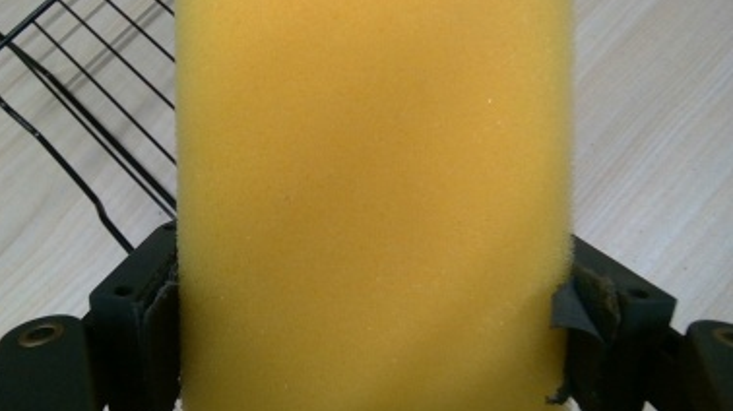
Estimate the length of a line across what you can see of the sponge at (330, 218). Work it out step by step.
True size ≈ 6.9 cm
Opposite edges: (179, 218), (569, 218)
Size in the image = 569 − 179 = 390 px
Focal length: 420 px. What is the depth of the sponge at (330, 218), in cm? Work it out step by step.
Distance from the camera = focal length × true size ÷ size in the image = 420 × 6.9 ÷ 390 = 7.4 cm
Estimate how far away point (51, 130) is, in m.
0.244
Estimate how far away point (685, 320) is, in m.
0.187
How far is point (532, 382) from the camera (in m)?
0.074
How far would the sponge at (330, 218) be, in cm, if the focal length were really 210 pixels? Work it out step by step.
Distance from the camera = focal length × true size ÷ size in the image = 210 × 6.9 ÷ 390 = 3.7 cm
